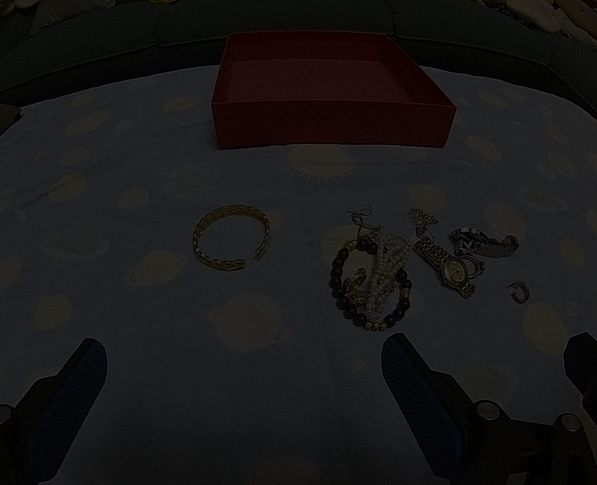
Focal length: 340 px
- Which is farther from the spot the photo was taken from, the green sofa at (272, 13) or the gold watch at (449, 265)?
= green sofa
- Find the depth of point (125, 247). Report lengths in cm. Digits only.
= 24.0
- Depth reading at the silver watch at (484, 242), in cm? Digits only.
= 24.3
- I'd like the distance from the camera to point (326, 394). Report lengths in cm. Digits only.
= 17.9
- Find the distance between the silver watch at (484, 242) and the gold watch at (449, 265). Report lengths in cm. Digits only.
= 4.5
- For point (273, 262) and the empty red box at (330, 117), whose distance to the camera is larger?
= empty red box at (330, 117)
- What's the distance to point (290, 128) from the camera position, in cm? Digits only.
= 30.9
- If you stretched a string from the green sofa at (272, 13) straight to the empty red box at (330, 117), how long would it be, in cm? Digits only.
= 75.3
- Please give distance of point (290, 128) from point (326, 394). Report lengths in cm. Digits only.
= 23.3
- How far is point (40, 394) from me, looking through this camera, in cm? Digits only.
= 6.5
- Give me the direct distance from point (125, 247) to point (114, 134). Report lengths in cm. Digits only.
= 18.6
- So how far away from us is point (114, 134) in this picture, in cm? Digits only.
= 34.5
